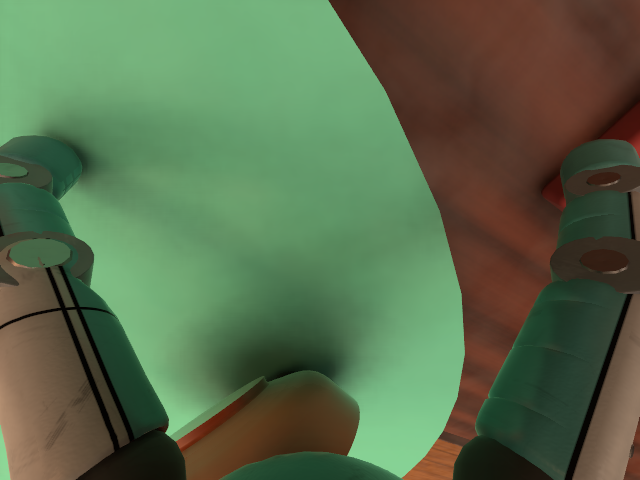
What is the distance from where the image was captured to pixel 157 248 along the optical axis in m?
0.114

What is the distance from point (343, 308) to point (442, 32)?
0.141 meters

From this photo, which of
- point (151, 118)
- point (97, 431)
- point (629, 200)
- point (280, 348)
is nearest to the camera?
point (97, 431)

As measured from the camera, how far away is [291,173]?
95 mm

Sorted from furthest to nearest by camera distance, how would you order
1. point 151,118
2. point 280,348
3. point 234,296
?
point 280,348 → point 234,296 → point 151,118

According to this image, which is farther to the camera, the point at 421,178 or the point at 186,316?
the point at 186,316

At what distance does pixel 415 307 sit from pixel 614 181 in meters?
0.085

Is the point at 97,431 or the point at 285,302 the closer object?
the point at 97,431

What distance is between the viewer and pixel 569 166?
8.6 cm

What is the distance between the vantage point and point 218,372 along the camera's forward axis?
0.164 metres

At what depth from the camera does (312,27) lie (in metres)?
0.073

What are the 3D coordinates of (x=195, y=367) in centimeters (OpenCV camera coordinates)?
(-7.9, 8.1, 16.2)

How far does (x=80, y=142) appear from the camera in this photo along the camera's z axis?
0.091m

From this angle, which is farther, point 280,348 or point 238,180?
point 280,348

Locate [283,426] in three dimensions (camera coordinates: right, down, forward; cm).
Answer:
(-1.3, 6.7, 9.1)

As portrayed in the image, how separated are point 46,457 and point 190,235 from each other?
3.24 inches

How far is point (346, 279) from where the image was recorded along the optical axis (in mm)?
122

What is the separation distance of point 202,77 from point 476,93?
0.132 metres

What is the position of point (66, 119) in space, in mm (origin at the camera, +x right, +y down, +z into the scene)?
(-87, -41, 87)

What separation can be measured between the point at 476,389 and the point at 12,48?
15.69 inches

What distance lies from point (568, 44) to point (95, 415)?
0.697 ft

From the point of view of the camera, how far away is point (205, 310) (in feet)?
0.442

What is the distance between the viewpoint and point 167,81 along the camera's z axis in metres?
0.081
